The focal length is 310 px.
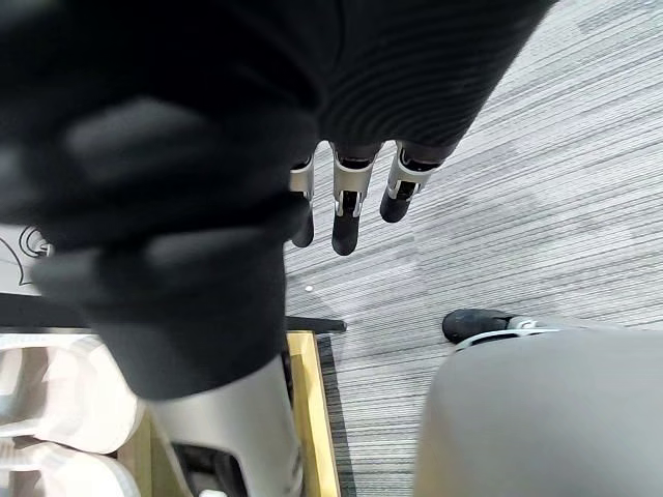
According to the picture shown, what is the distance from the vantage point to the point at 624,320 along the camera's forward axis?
43.4cm

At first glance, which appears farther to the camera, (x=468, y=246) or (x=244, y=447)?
(x=468, y=246)

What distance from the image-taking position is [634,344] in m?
0.13

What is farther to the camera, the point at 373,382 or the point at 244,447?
the point at 373,382

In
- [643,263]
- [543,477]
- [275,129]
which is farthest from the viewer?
[643,263]

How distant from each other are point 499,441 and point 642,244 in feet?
1.74

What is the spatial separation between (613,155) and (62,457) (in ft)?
2.51

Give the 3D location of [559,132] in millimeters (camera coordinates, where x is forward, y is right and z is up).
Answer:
(510, 397, 217)

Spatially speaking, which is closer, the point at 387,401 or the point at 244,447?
the point at 244,447

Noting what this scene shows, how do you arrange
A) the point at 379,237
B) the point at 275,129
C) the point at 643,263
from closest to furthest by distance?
the point at 275,129
the point at 643,263
the point at 379,237

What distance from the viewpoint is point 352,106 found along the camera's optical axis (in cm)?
7.0

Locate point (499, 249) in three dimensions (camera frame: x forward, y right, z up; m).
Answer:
(0.520, 0.301, 0.022)

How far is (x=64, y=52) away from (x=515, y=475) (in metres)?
0.14

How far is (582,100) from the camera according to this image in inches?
19.71

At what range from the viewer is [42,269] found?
0.154ft

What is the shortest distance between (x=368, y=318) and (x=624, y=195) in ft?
1.46

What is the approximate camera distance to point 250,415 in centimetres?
6.0

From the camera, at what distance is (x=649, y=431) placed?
0.09 meters

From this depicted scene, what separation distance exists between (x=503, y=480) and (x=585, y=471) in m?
0.02

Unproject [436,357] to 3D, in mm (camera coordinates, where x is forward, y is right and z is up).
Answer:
(537, 200, -166)

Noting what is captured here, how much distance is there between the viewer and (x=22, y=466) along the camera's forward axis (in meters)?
0.25

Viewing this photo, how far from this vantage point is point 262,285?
0.181 feet

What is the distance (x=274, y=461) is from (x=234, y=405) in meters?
0.02
